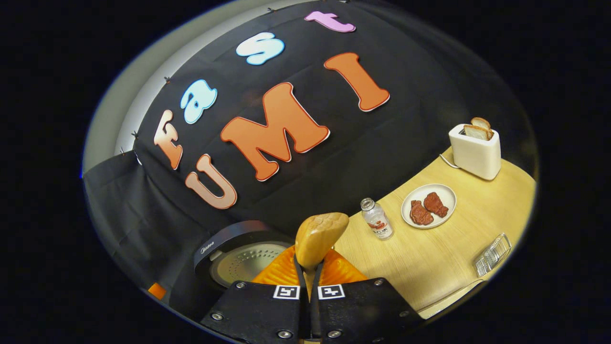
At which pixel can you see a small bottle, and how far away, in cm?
(377, 219), 38.0 cm

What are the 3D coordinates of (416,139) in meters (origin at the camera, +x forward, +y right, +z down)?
(0.549, 0.505, -0.186)

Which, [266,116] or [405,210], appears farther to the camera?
[266,116]

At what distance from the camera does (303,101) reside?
510 mm

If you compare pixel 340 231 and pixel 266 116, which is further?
pixel 266 116

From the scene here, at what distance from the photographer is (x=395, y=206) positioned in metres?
0.527

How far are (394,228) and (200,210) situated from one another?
39.48 inches

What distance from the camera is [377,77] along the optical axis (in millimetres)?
455

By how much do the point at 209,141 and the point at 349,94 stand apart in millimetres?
626

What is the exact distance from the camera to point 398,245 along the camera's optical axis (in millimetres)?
366

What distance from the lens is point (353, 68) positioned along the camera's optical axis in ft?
1.465

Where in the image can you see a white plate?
[446, 193]

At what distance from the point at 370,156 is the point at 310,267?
0.583 meters

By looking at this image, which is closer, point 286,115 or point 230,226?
point 230,226

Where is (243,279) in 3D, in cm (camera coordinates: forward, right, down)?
(20.5, -11.7, 22.1)

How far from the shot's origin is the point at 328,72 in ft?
1.519

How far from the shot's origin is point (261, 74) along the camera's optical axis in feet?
1.520

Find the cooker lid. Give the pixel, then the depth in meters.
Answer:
(238, 258), 0.194 meters

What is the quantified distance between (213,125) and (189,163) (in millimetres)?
277

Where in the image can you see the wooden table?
[429,267]

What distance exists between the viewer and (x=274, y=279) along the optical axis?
7.6 cm

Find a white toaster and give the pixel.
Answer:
(475, 153)
